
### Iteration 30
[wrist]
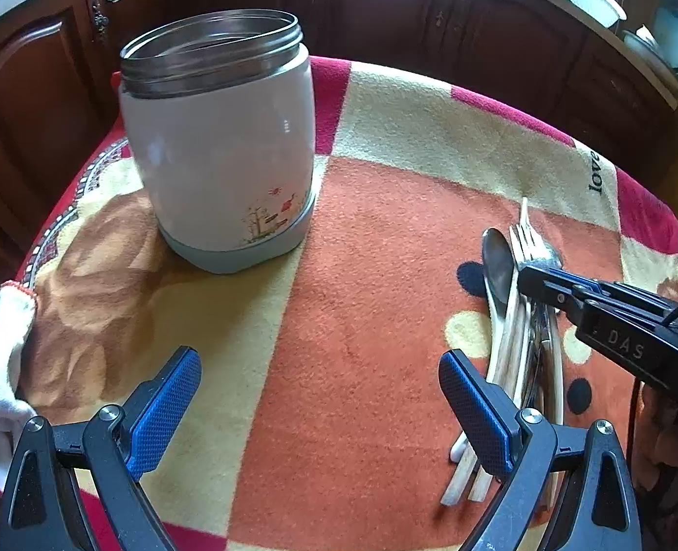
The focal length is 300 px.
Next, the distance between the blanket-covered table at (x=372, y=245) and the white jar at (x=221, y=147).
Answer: Close to 118 mm.

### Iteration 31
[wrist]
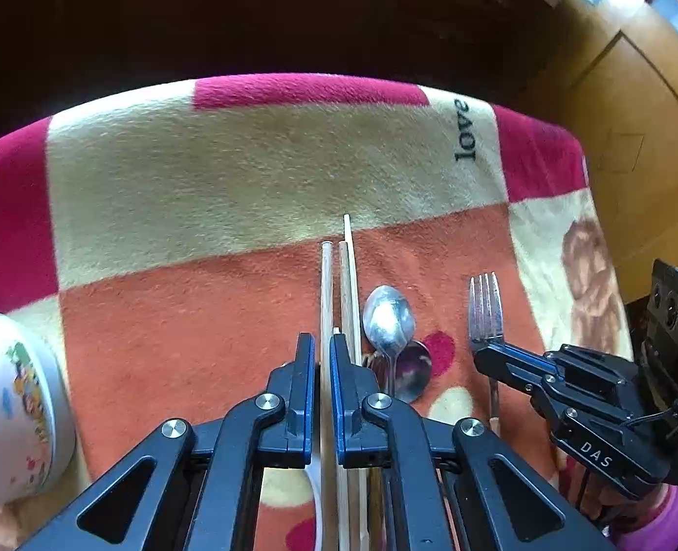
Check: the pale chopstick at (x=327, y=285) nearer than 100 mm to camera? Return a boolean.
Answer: False
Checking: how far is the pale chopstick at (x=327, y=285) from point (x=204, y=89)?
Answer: roughly 135 mm
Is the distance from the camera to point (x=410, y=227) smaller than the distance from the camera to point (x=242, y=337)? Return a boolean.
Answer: False
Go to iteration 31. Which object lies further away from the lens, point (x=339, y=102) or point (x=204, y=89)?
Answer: Point (x=339, y=102) is further away.
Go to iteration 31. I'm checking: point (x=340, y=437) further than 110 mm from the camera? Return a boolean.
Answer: False
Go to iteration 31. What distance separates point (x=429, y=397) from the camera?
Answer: Looks like 172 mm.
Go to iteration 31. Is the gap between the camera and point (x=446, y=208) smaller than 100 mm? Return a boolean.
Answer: False
